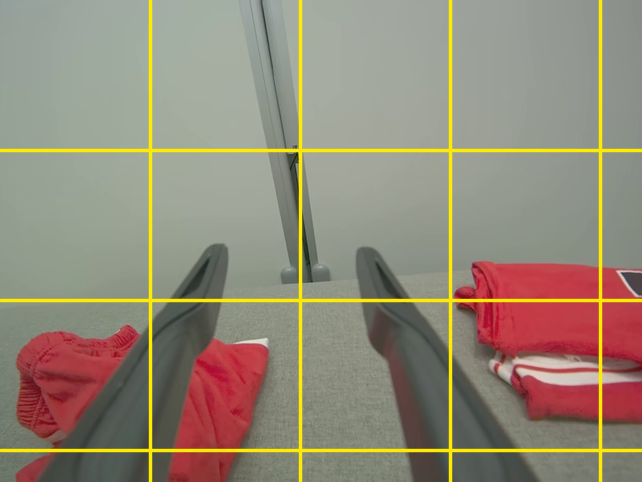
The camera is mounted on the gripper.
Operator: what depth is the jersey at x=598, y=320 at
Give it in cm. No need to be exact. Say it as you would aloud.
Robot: twenty-six centimetres
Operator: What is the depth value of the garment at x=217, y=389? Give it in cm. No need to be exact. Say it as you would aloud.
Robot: twenty-two centimetres
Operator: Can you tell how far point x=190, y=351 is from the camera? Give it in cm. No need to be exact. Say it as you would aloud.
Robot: eight centimetres
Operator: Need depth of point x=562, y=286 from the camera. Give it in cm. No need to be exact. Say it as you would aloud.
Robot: thirty-one centimetres
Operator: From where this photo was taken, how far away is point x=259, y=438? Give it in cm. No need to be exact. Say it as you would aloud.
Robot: twenty-two centimetres
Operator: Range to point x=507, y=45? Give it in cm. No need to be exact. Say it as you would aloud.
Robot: fifty-three centimetres
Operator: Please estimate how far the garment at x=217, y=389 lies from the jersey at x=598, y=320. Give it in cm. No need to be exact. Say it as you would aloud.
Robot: twenty-nine centimetres
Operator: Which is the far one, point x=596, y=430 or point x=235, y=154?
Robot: point x=235, y=154
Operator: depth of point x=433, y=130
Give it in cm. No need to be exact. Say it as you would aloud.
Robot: sixty centimetres
